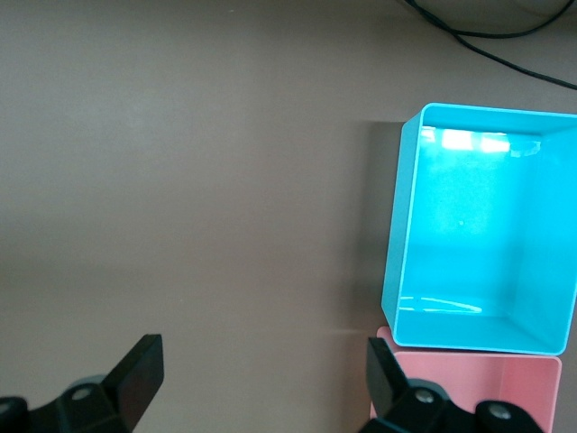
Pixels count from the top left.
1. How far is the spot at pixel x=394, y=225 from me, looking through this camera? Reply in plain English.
In this image, the depth of the spot at pixel x=394, y=225 is roughly 522mm.
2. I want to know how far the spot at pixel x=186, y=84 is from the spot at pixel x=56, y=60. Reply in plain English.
distance from the spot at pixel x=186, y=84 to the spot at pixel x=56, y=60 is roughly 193mm
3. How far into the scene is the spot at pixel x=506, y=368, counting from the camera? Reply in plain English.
The spot at pixel x=506, y=368 has a depth from the camera of 577mm.
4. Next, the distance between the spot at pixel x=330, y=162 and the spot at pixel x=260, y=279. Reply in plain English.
The segment joining the spot at pixel x=330, y=162 and the spot at pixel x=260, y=279 has a length of 213mm.
